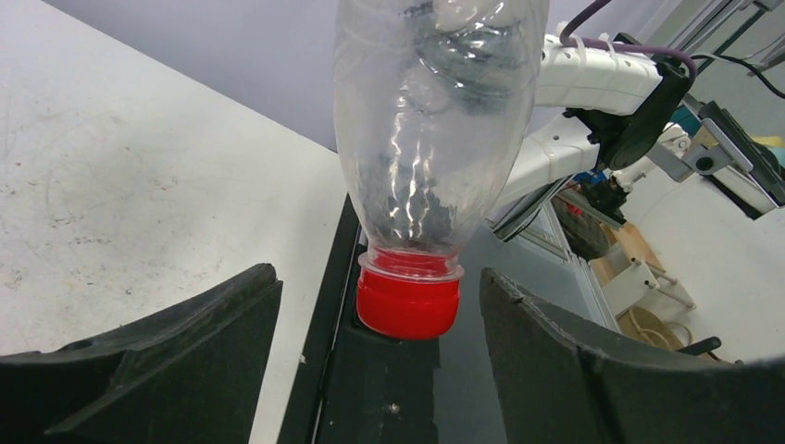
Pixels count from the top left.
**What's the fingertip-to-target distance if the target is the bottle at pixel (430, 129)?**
5.8 cm.

